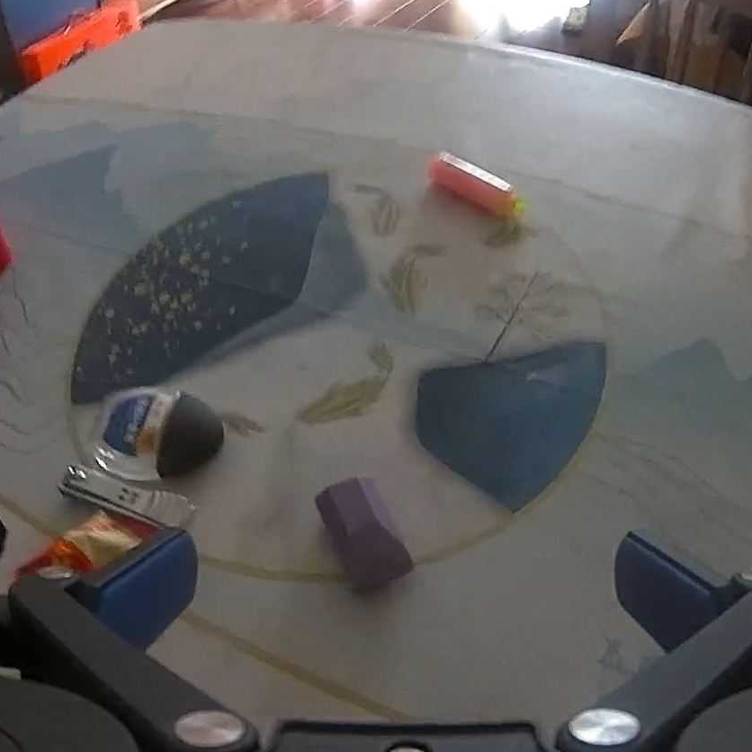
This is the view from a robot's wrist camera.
In a top-bottom mirrored copy of this photo, which side shows the case @ (x=159, y=434), left or right? Left.
If someone wrongly assumed the purple block @ (x=366, y=532) and the tube @ (x=474, y=187) were equally far from the camera, would they overestimate or underestimate how big the tube @ (x=474, y=187) is compared with the purple block @ (x=366, y=532)? Underestimate.
If the tube @ (x=474, y=187) were turned to face the clipper @ (x=114, y=491), would it be facing to the right or left in the photo? Left.
Once the image is turned upside down by a half-turn rotation, is the clipper @ (x=114, y=491) on the left or right of the purple block @ (x=366, y=532)? Right.
